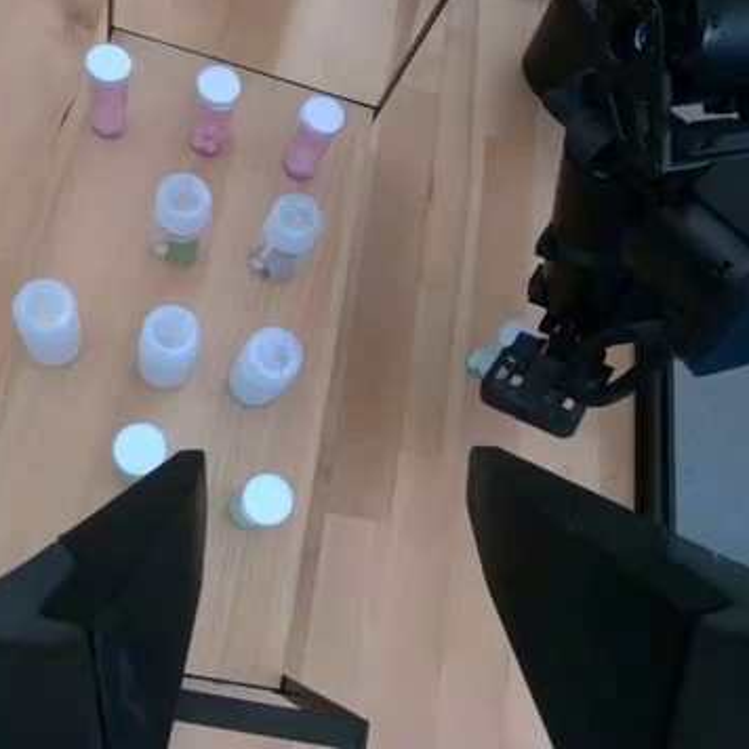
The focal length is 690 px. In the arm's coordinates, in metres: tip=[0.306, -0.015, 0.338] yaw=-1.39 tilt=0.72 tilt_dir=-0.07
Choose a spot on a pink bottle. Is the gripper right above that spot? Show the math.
Pink bottle: at (318, 116)
Going straight down, the gripper lands at: (173, 581)
Error right in the picture: about 0.067 m
Error up in the picture: about 0.272 m
Picture right, in the arm's axes = (cos(yaw), sin(yaw)) = (cos(-1.39), sin(-1.39)) = (0.180, -0.984)
Picture up, in the arm's axes = (-sin(yaw), cos(yaw)) = (0.984, 0.180)
Move = error right * picture right + error up * picture up = 0.067 * (0.180, -0.984) + 0.272 * (0.984, 0.180) = (0.280, -0.017) m
New position = tip + move = (0.306, -0.015) + (0.280, -0.017) = (0.586, -0.032) m
Distance to move = sqrt(0.280^2 + (-0.017)^2) = 0.281 m
Lined up (within 0.02 m)? 0.281 >= 0.02, so no
